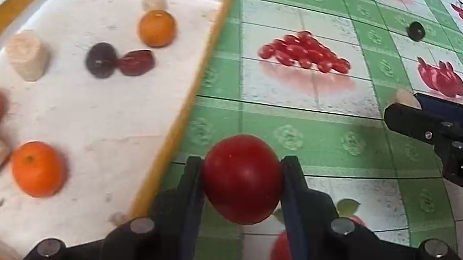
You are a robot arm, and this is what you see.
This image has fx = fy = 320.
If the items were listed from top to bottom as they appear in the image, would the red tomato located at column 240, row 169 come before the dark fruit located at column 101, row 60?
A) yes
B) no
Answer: B
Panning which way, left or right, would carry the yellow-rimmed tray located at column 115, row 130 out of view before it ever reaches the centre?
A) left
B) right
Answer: B
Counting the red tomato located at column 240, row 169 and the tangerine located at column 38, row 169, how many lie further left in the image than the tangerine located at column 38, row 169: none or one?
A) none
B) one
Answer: A
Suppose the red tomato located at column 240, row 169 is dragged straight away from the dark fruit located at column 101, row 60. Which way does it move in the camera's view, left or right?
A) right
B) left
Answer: A
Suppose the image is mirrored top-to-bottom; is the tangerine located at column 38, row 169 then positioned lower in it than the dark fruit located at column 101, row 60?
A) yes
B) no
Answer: B
